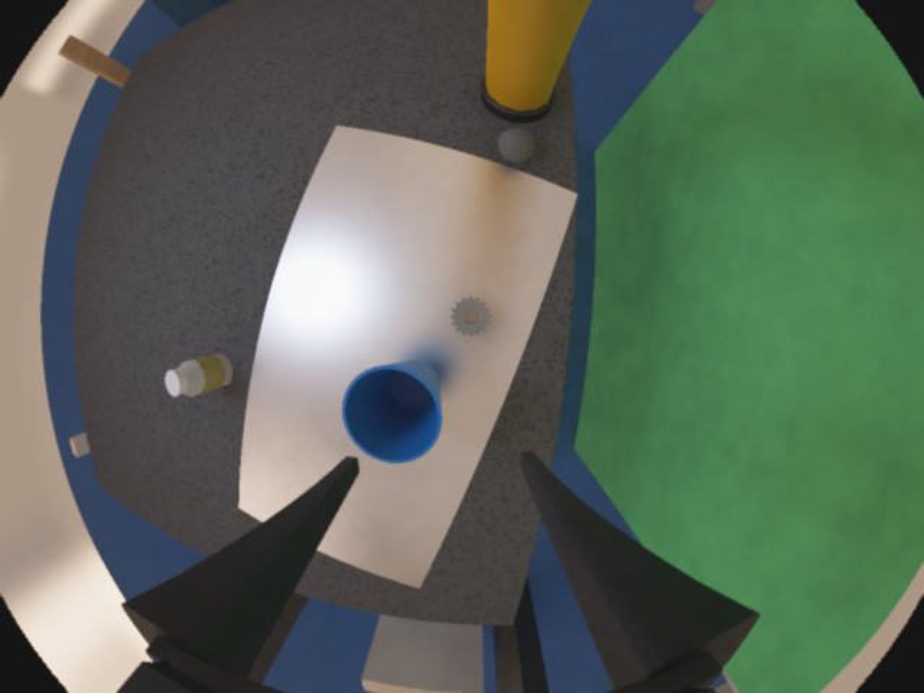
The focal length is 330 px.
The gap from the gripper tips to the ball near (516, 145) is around 31 cm.
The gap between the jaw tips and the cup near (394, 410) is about 20 cm.
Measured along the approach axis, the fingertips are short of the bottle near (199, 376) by 16 cm.
